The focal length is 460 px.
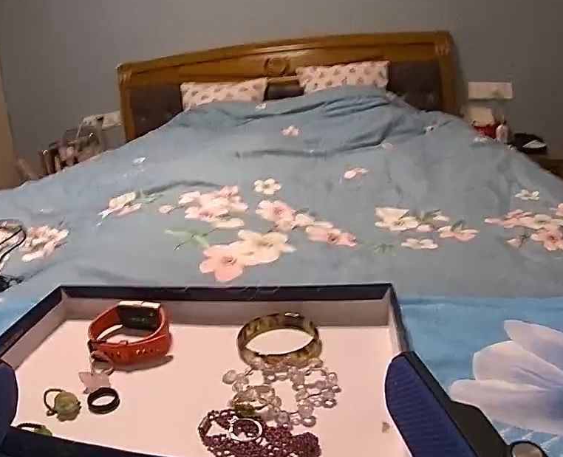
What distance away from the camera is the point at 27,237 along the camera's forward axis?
959 mm

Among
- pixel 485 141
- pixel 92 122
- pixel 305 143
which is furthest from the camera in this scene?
pixel 92 122

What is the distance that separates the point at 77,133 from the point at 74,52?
0.51m

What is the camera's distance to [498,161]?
1.17 m

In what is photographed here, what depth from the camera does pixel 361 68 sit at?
2015 millimetres

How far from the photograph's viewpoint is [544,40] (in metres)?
2.01

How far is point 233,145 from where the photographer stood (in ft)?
4.76

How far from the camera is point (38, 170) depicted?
107.16 inches

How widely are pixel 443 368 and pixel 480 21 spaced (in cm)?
231.3

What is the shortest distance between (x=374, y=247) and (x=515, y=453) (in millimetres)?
629

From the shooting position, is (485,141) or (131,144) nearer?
(485,141)

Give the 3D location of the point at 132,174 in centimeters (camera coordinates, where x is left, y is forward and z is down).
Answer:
(40.6, 119.5, -15.0)

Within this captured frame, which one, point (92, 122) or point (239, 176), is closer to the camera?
point (239, 176)

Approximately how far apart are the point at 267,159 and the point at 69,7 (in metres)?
1.94

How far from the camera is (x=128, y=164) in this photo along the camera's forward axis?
1.48m

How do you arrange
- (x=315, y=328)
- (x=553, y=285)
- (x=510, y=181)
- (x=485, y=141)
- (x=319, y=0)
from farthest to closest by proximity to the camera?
(x=319, y=0) > (x=485, y=141) > (x=510, y=181) > (x=553, y=285) > (x=315, y=328)

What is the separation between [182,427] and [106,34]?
2.62m

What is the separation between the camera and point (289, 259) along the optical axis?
62.7 centimetres

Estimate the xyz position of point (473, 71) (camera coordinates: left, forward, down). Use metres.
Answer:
(-1.040, 2.141, -0.811)

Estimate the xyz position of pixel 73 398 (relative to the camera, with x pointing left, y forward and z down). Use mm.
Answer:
(136, 267, 116)

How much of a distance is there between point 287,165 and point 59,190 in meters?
0.69

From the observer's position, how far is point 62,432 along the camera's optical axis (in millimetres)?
244

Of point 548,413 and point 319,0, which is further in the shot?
point 319,0
